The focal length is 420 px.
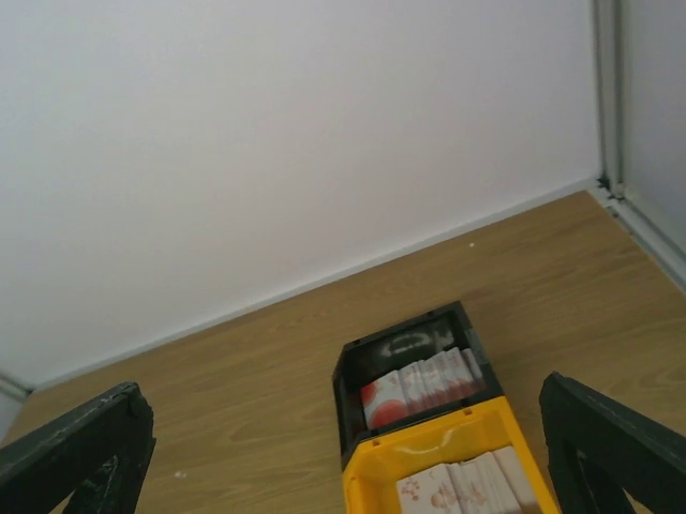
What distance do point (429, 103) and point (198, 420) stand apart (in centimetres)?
54.1

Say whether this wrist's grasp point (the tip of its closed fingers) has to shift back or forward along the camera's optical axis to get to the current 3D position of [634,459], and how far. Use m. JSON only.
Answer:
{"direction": "back", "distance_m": 0.029}

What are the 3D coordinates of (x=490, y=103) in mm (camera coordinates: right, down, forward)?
(186, -198, 532)

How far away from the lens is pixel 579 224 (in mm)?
554

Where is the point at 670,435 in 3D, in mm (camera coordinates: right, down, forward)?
(51, 28, 66)

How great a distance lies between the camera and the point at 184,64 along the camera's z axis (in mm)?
477

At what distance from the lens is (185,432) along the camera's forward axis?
23.57 inches

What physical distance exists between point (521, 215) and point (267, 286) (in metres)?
0.42

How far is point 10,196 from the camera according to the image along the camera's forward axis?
1.894ft

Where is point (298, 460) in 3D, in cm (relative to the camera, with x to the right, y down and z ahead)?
(-5.4, 23.9, 49.2)

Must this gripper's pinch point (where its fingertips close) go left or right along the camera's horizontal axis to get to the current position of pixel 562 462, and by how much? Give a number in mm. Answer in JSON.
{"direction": "right", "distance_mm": 46}

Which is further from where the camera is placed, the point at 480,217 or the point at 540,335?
the point at 480,217

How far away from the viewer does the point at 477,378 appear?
44.7 centimetres

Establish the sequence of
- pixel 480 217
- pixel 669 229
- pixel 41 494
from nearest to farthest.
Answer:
pixel 41 494 < pixel 669 229 < pixel 480 217

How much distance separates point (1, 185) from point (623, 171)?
2.797ft

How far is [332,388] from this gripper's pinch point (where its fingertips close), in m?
0.46

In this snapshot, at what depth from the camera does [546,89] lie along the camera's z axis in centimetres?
52.4

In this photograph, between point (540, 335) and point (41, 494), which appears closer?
point (41, 494)

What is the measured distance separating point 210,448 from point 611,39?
0.70 metres

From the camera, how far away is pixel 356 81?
0.50 meters

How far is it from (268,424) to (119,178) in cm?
38.8

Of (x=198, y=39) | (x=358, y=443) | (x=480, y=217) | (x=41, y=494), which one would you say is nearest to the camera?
(x=41, y=494)

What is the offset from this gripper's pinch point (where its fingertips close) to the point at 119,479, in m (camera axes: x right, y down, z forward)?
(-0.046, 0.012, -0.012)

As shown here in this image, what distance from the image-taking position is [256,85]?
0.50m

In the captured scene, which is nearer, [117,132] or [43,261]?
[117,132]

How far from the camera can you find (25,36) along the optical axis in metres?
0.45

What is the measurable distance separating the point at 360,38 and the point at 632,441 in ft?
1.62
